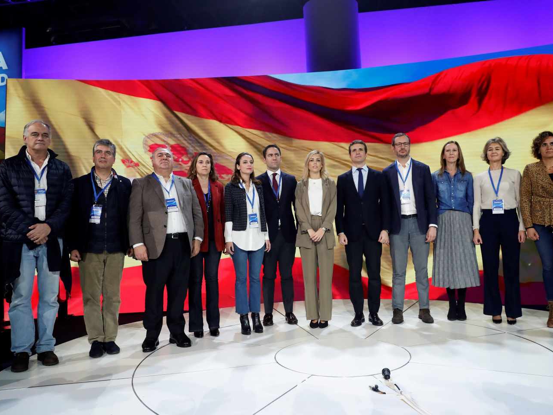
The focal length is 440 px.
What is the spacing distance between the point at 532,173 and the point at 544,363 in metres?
1.68

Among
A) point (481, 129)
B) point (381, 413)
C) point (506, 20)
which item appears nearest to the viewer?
point (381, 413)

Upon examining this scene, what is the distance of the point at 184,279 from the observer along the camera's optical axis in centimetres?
343

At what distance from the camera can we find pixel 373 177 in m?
3.84

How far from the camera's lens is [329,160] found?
199 inches

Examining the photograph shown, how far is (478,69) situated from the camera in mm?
4722

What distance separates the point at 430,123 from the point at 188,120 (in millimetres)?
2754

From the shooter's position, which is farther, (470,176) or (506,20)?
(506,20)

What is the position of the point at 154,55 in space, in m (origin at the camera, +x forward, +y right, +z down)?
(6.51, -1.80, -2.25)

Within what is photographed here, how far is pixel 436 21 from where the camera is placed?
19.4ft

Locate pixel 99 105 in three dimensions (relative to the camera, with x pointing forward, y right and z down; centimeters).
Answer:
(486, -196, -113)

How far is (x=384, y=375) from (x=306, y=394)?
47 centimetres

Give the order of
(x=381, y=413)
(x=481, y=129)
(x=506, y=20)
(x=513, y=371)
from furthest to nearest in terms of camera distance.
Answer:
(x=506, y=20) → (x=481, y=129) → (x=513, y=371) → (x=381, y=413)

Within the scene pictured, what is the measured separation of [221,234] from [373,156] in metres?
2.21

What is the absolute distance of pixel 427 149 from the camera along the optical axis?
16.1 ft

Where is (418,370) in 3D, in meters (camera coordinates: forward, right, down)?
(2.65, 0.87, 1.00)

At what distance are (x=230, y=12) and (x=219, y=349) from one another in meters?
5.03

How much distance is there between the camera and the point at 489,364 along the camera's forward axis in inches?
107

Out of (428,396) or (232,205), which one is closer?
(428,396)

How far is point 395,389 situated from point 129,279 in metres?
3.41

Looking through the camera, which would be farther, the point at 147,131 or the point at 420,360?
the point at 147,131

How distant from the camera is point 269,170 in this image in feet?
13.2

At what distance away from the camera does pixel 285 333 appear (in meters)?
3.65
